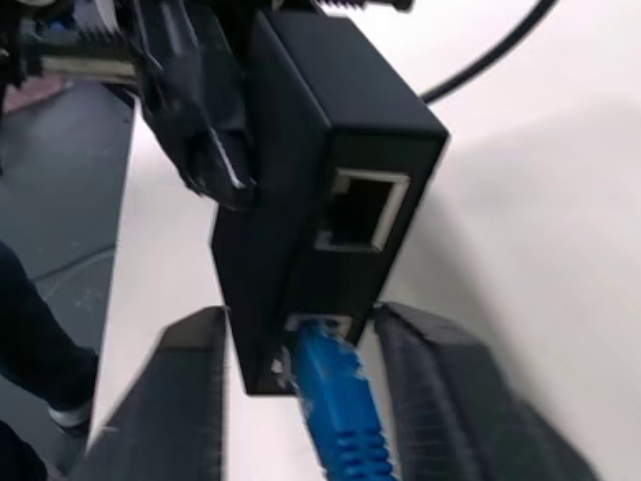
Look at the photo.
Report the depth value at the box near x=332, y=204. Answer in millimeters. The camera is 98 mm from the box near x=332, y=204.
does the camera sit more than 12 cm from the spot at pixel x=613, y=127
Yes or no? yes
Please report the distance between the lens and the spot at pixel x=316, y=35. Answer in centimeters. I'd estimate 11.3 cm.
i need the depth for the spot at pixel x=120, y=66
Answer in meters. Somewhere near 0.174 m.
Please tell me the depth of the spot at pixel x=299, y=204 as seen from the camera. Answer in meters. Around 0.099 m.
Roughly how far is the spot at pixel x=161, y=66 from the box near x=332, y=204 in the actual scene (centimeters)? About 4.9 cm.
